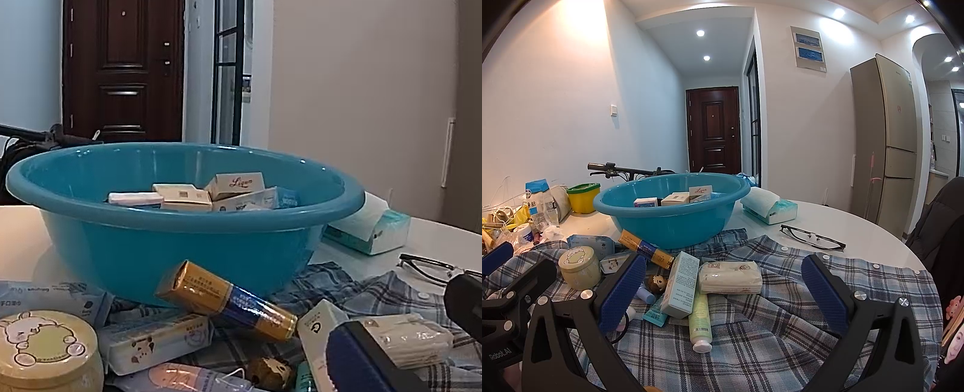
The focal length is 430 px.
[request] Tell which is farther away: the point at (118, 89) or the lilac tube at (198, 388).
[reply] The point at (118, 89)
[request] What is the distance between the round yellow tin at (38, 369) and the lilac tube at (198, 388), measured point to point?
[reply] 9.7 cm
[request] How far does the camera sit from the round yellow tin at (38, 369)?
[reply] 18.2 cm
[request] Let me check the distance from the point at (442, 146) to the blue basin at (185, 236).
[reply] 193.8 cm
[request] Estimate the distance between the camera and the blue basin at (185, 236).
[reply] 28.3 cm
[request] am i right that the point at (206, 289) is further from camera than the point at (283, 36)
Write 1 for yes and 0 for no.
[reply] 0
